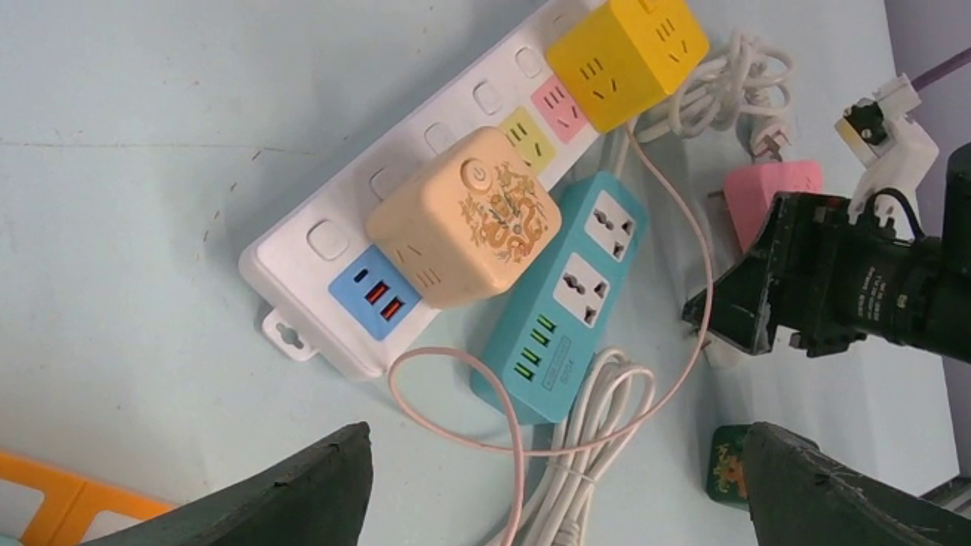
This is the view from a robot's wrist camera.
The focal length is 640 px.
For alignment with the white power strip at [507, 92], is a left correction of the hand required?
Yes

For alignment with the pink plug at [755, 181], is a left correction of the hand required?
No

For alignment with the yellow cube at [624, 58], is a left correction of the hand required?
No

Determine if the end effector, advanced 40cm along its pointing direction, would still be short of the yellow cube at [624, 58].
No

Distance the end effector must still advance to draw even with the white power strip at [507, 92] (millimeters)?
257mm

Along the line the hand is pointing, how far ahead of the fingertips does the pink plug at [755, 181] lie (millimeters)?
316mm

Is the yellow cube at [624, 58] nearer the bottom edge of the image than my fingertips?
No

